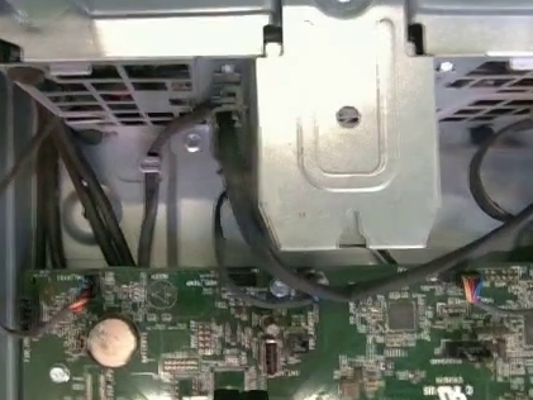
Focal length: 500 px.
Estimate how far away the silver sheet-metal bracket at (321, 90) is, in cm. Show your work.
Physical size ≈ 4.8 cm
Edge pixels: (256, 92), (434, 87)
Size in pixels = √((434 - 256)² + (92 - 87)²) = 178 px
Distance = focal length × physical size / size in pixels = 500 × 4.8 / 178 = 13.5 cm
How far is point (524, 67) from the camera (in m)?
0.14
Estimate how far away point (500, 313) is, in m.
0.21
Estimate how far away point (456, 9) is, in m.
0.14
